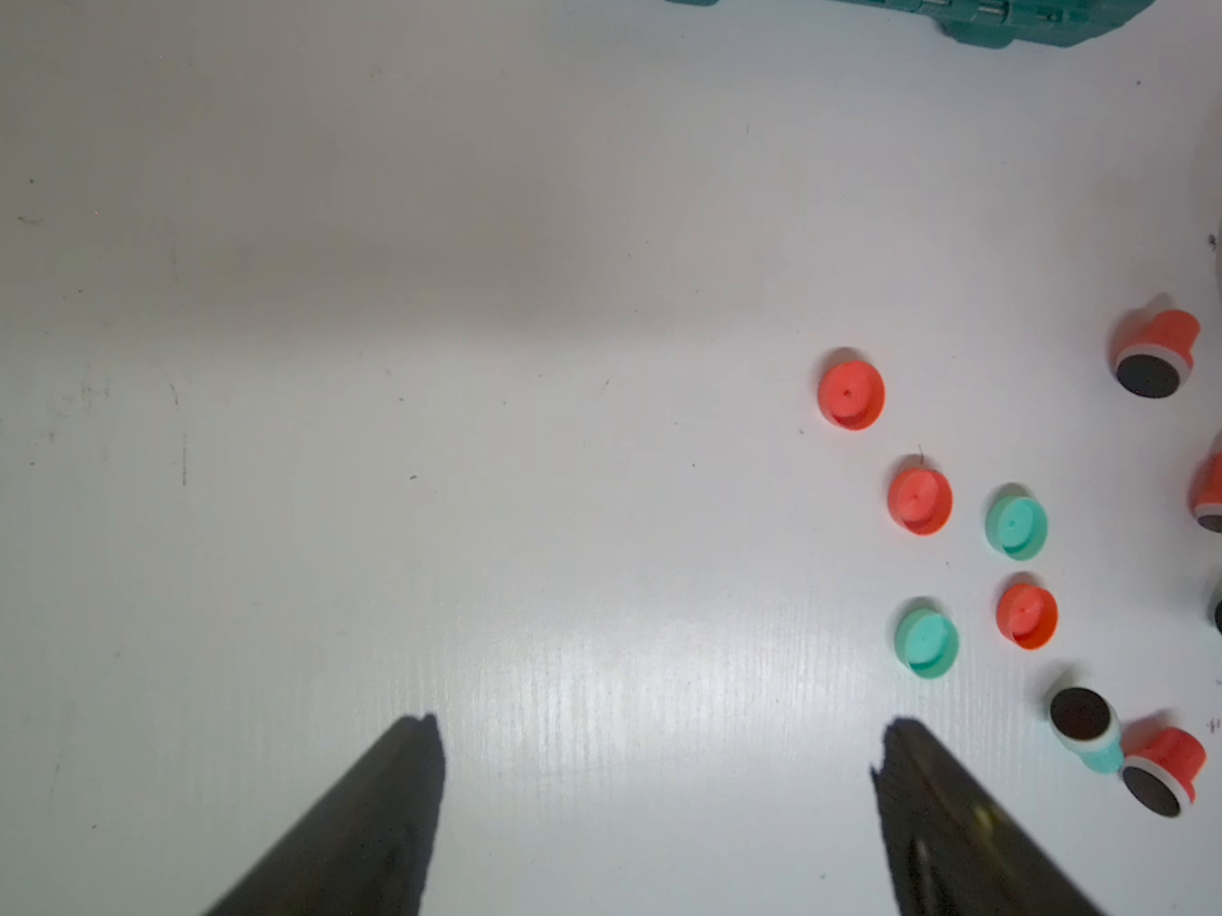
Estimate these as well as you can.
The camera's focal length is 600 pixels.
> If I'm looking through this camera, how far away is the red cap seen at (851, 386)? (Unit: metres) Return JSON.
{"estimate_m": 0.246}
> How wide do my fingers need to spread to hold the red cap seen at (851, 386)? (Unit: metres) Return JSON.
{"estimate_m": 0.028}
